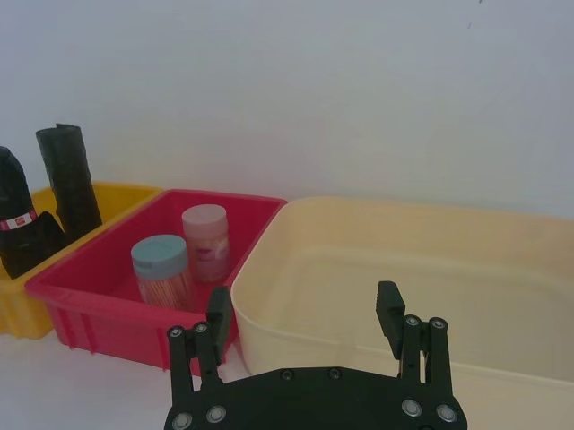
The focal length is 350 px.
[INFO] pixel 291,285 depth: 14.4 inches.
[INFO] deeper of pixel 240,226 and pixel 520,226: Pixel 240,226.
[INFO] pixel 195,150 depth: 19.6 inches.
